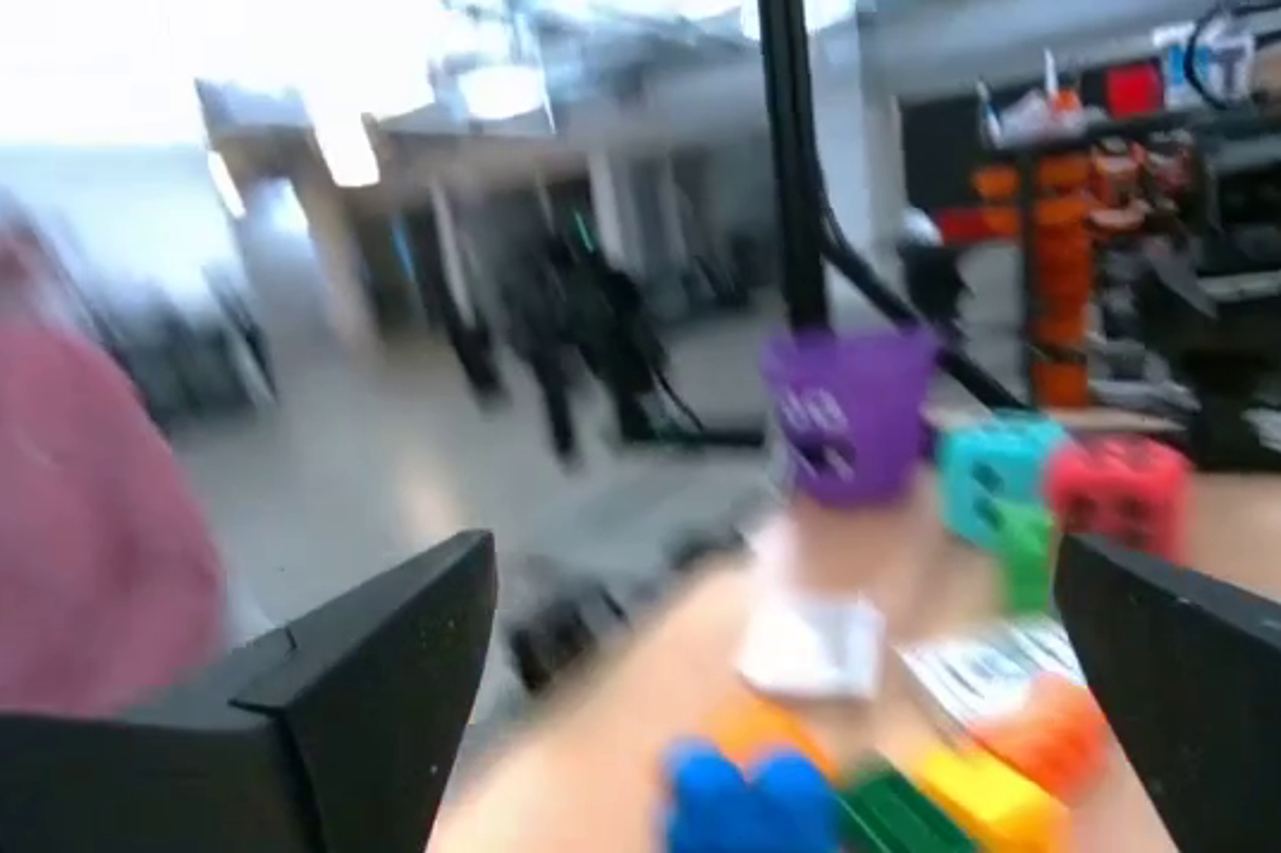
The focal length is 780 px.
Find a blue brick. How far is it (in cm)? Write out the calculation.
Position in the image: (995, 452)
Endpoints: (963, 537), (1015, 413)
Size in pixels = sqrt((1015 - 963)^2 + (537 - 413)^2) = 134 px
True size ≈ 10.0 cm
Distance from the camera = focal length * true size / size in pixels = 780 * 10.0 / 134 = 58.2 cm
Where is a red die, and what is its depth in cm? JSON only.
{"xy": [1117, 476], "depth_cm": 46.7}
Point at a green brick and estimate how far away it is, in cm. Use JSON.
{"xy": [892, 806], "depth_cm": 30.8}
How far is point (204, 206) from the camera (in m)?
3.818
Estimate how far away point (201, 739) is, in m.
0.054
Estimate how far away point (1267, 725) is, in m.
0.072
